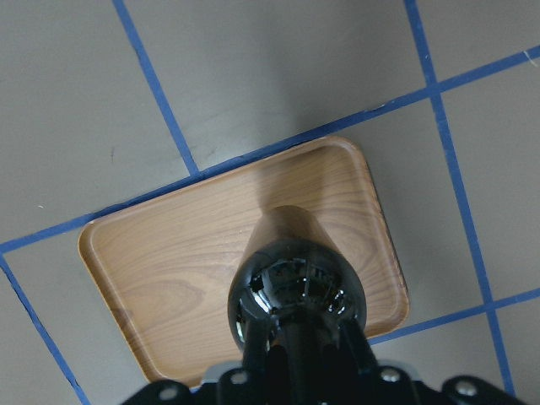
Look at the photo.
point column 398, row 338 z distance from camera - 43.7cm
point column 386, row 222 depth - 40.1cm
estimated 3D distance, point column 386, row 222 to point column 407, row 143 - 8.2cm
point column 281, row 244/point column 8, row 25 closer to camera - point column 281, row 244
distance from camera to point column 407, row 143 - 37.7cm
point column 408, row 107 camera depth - 36.8cm
